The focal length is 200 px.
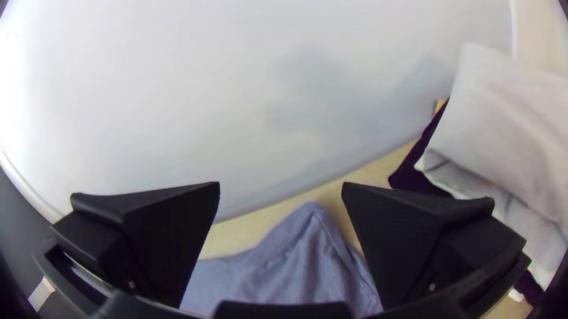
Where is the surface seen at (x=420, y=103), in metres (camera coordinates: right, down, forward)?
(0.263, -0.062, 0.327)

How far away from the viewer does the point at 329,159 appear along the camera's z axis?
390mm

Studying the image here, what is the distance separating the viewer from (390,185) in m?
0.168

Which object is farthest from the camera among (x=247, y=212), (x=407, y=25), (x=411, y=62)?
(x=247, y=212)

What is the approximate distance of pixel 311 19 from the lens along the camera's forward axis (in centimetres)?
23.2

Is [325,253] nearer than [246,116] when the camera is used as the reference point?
Yes

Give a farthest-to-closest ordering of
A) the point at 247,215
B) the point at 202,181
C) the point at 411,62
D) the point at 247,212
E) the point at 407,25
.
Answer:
the point at 247,212, the point at 202,181, the point at 247,215, the point at 411,62, the point at 407,25

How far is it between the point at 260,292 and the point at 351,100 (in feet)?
1.049

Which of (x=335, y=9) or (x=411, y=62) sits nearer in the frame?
(x=335, y=9)

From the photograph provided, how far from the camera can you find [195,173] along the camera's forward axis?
1.279 ft

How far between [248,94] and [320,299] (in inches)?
11.52

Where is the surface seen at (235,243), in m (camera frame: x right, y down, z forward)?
(-0.082, 0.182, 0.303)

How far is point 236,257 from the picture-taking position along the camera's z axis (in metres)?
0.272

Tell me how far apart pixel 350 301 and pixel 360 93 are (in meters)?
0.296

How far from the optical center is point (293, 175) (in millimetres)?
413

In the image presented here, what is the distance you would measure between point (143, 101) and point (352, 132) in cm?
37.0

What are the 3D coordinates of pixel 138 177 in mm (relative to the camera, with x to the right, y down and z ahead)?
(-354, 102, 391)

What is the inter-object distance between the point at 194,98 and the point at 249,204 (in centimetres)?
29.2

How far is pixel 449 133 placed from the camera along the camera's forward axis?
116 mm

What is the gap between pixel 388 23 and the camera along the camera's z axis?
0.773 feet

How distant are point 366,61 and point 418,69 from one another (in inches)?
4.24

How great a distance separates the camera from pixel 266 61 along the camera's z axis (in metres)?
0.263

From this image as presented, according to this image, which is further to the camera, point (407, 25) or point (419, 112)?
point (419, 112)
